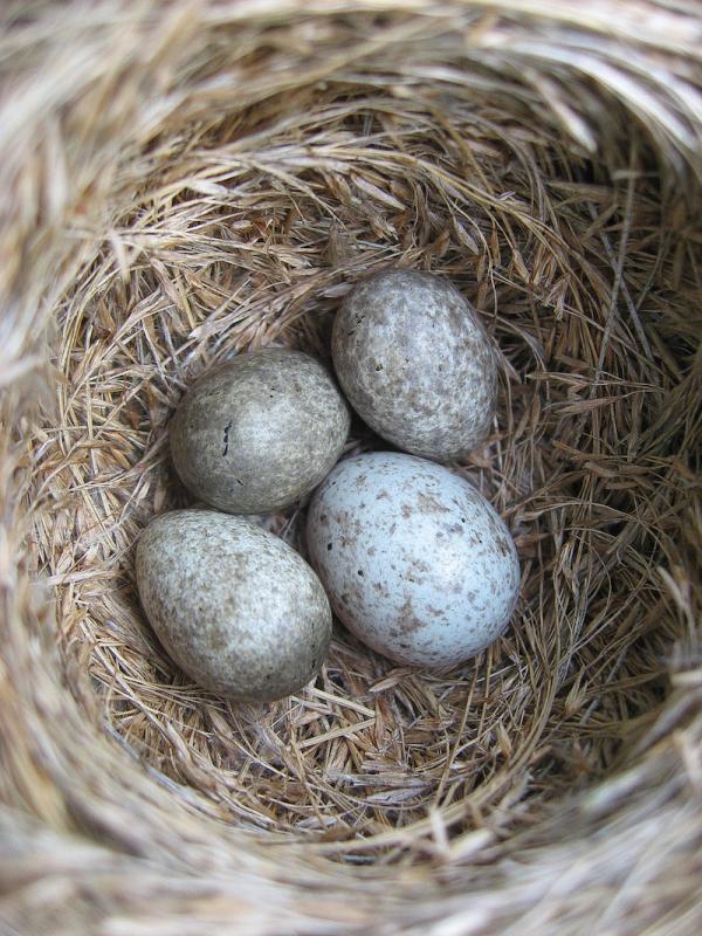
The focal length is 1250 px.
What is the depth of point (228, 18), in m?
0.09
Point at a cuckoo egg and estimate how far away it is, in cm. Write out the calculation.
Position in the image: (412, 557)
Endpoints: (332, 470), (489, 641)
Size in pixels = √((489 - 332)² + (641 - 470)²) = 232 px
Real size ≈ 2.2 cm
Distance from the camera = focal length × real size / size in pixels = 1250 × 2.2 / 232 = 11.9 cm
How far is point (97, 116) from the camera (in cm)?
9.5
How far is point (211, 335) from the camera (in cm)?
12.6
